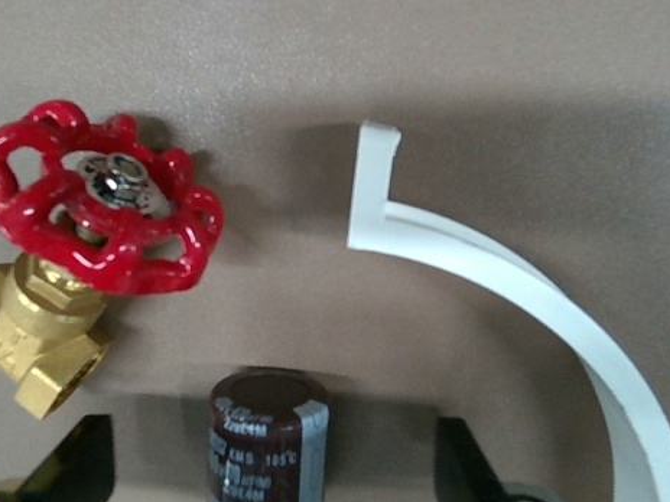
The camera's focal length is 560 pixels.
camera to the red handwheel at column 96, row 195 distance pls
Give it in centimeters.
10.8 cm

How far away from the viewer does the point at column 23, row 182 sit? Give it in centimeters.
11.9 cm

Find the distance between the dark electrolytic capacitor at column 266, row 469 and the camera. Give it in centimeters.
12.6 cm

